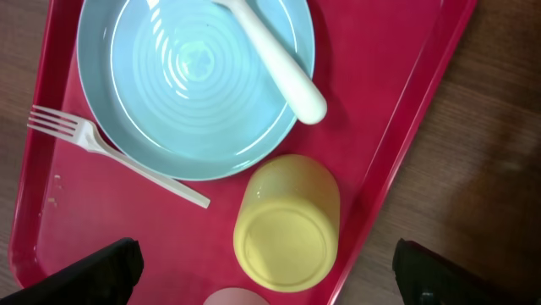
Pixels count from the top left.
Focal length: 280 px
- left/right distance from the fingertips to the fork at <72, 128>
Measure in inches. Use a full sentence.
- For the fingers to line up with the fork at <72, 128>, the hand should shift 7.1 inches to the left.
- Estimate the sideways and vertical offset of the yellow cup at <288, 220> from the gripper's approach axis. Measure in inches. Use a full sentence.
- The in-plane displacement from the gripper axis to the yellow cup at <288, 220> amounts to 0.4 inches to the right and 0.8 inches down.
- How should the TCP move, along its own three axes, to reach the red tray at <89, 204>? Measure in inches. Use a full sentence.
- Using the gripper's own axes, the move from the fingertips to the red tray at <89, 204> is 6.8 inches to the left, 3.2 inches down and 5.6 inches forward.
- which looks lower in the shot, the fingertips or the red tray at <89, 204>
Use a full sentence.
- The fingertips are lower in the shot.
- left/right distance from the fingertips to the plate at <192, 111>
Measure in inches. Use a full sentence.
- For the fingers to line up with the plate at <192, 111>, the hand should shift 2.5 inches to the left.
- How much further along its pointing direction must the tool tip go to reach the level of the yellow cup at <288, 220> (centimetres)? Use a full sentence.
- The forward distance from the fingertips along the tool axis to the yellow cup at <288, 220> is 4.4 centimetres.
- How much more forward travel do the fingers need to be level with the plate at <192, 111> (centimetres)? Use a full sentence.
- Projected onto the approach axis, the distance from the fingertips to the plate at <192, 111> comes to 14.6 centimetres.
